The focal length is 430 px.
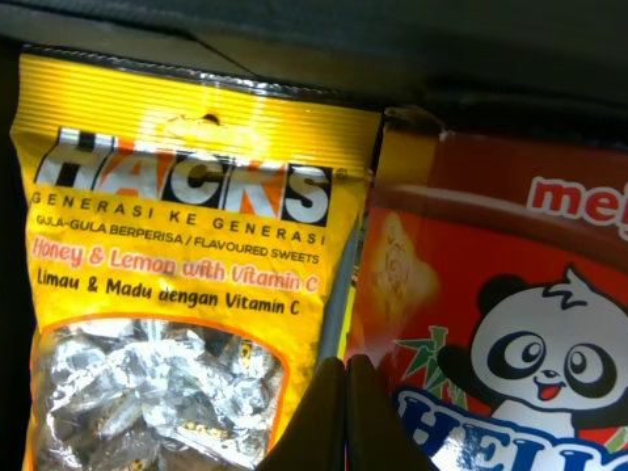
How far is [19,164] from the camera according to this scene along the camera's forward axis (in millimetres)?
131

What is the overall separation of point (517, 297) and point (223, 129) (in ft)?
0.326

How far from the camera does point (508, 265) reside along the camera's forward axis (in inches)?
2.95

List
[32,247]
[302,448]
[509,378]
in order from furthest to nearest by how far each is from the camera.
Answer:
[32,247]
[509,378]
[302,448]

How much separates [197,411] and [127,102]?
0.329 ft

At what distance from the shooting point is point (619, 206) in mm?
70

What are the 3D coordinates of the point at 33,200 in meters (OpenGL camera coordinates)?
(-0.083, 0.011, -0.130)

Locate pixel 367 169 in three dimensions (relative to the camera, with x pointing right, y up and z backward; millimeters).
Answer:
(18, 22, -139)

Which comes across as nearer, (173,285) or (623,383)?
(623,383)

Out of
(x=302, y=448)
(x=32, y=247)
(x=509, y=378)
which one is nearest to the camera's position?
(x=302, y=448)

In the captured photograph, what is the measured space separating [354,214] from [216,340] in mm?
59

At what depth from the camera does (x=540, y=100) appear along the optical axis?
0.243 ft

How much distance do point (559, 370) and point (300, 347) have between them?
0.081m

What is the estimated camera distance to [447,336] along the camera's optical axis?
0.263 feet

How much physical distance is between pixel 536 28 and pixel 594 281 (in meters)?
0.045

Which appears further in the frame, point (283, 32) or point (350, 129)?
point (350, 129)

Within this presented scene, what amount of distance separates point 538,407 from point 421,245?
0.037 meters

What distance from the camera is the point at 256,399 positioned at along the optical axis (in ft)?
0.464

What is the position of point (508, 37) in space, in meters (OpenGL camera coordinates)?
(0.032, 0.032, -0.067)

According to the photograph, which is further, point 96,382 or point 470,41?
point 96,382

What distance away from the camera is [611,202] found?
7.0cm

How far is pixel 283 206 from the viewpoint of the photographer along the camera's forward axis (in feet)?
0.448

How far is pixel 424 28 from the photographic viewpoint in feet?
0.223
